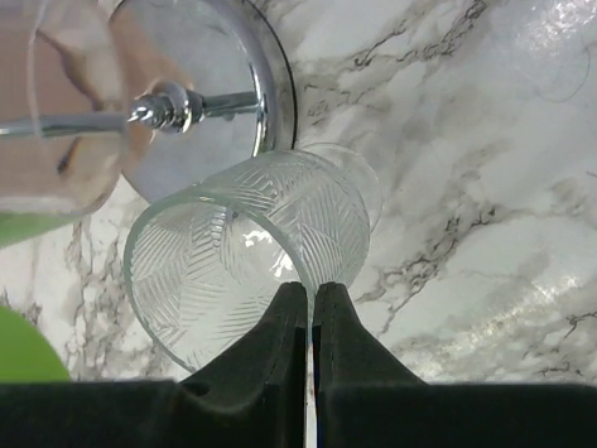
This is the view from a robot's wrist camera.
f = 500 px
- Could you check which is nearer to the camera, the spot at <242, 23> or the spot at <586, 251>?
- the spot at <586, 251>
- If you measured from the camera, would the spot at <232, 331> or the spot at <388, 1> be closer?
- the spot at <232, 331>
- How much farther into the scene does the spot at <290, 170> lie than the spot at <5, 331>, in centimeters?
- 3.5 centimetres
